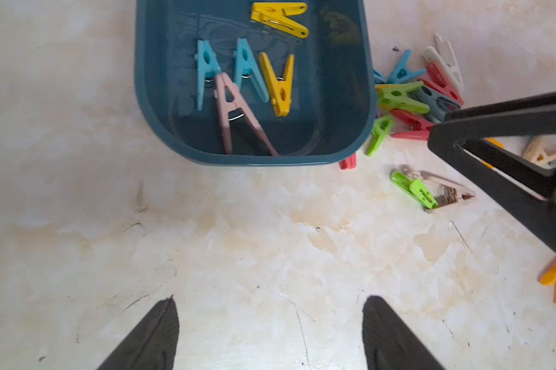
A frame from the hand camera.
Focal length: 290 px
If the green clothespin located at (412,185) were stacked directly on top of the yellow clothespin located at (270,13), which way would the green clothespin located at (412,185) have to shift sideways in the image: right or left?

Left.

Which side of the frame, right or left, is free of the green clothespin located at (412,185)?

Left.

